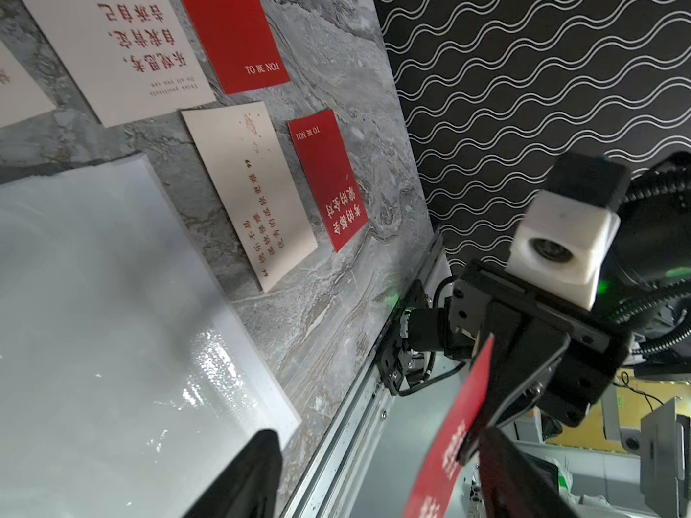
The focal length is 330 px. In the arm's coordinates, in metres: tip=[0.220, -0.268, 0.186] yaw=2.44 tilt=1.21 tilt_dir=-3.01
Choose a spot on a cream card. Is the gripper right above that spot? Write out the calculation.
Cream card: at (235, 135)
Spot straight below the gripper: (113, 415)
Offset right in the picture ≈ 0.052 m
Offset up in the picture ≈ 0.199 m
Picture right, in the arm's axes = (cos(yaw), sin(yaw)) = (cos(2.44), sin(2.44)) = (-0.764, 0.645)
Picture up, in the arm's axes = (-sin(yaw), cos(yaw)) = (-0.645, -0.764)
Move = offset right · picture right + offset up · picture up = 0.052 · (-0.764, 0.645) + 0.199 · (-0.645, -0.764) = (-0.168, -0.118) m
New position = tip + move = (0.220, -0.268) + (-0.168, -0.118) = (0.052, -0.386) m
Distance to move = √((-0.168)² + (-0.118)²) = 0.205 m
Lined up (within 0.02 m)? 0.205 ≥ 0.02, so no
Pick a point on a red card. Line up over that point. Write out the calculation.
Red card: at (316, 135)
Spot straight below the gripper: (113, 415)
Offset right in the picture ≈ 0.151 m
Offset up in the picture ≈ 0.263 m
Picture right, in the arm's axes = (cos(yaw), sin(yaw)) = (cos(2.44), sin(2.44)) = (-0.764, 0.645)
Picture up, in the arm's axes = (-sin(yaw), cos(yaw)) = (-0.645, -0.764)
Move = offset right · picture right + offset up · picture up = 0.151 · (-0.764, 0.645) + 0.263 · (-0.645, -0.764) = (-0.285, -0.104) m
New position = tip + move = (0.220, -0.268) + (-0.285, -0.104) = (-0.065, -0.372) m
Distance to move = √((-0.285)² + (-0.104)²) = 0.303 m
Lined up to begin with (within 0.02 m)? 0.303 ≥ 0.02, so no
